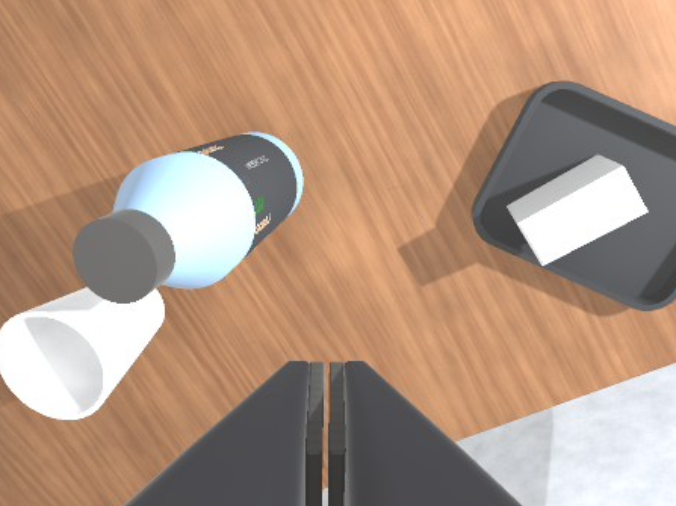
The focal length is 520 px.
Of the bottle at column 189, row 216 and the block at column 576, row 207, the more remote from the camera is the block.
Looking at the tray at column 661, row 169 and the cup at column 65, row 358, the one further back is the cup.
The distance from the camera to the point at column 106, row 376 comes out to 28cm.
